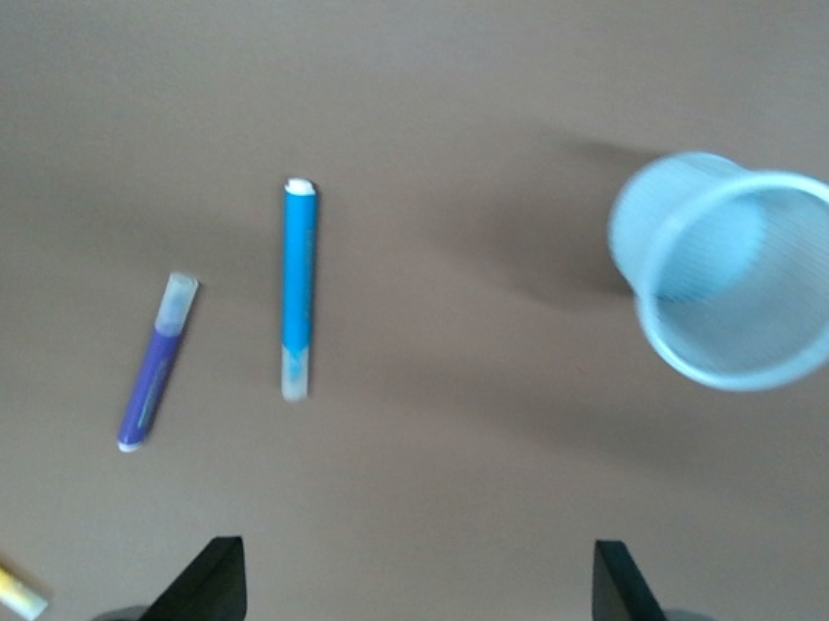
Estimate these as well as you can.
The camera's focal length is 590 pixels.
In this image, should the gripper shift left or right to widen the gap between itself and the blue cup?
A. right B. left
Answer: B
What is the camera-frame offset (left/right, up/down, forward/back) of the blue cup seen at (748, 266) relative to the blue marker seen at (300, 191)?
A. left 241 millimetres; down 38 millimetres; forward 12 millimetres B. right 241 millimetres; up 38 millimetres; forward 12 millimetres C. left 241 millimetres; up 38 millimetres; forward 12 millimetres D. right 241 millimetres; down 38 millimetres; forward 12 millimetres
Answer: D
